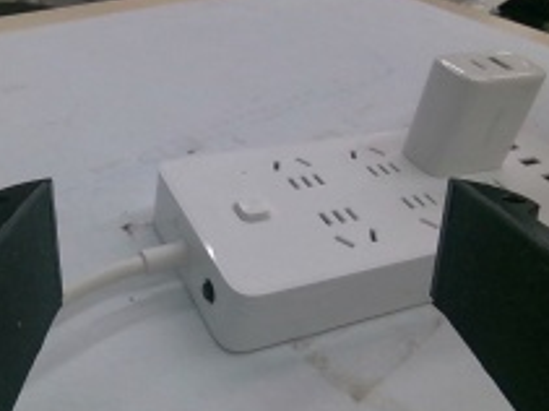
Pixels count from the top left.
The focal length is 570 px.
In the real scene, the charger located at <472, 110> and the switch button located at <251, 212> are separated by 10.9 cm, point to point.
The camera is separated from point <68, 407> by 17.2 cm.
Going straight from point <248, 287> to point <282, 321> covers 2.1 cm.
